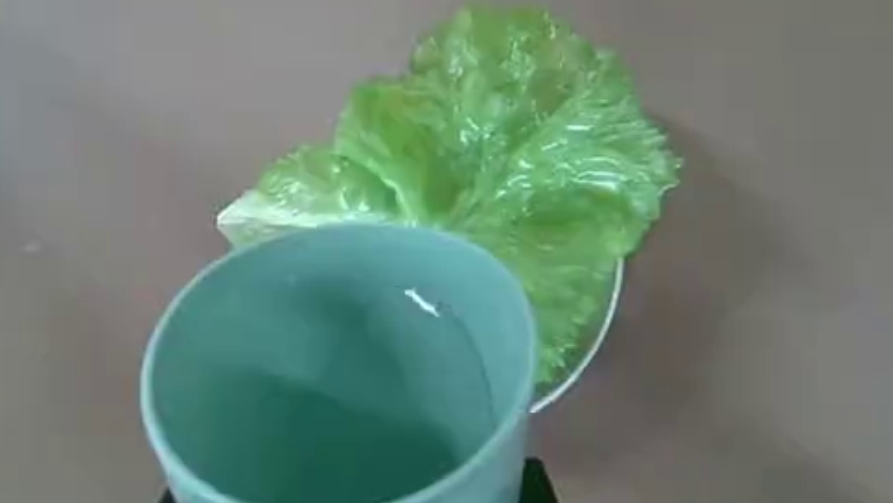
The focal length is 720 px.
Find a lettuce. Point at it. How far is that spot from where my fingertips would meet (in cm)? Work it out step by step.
Where the fingertips would meet: at (368, 481), depth ≈ 15.6 cm
Lettuce: at (498, 183), depth ≈ 24.1 cm
Ahead = object depth - fingertip depth = 24.1 - 15.6 = 8.5 cm
Right of the fingertips ≈ 3.9 cm
Down from the fingertips ≈ -7.1 cm
Distance = √(ahead² + right² + down²) = √(8.5² + 3.9² + (-7.1)²) = 11.7 cm
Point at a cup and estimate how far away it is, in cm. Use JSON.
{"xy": [339, 468], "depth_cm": 16.3}
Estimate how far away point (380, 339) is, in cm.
15.0
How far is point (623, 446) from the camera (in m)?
0.26
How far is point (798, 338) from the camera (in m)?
0.24
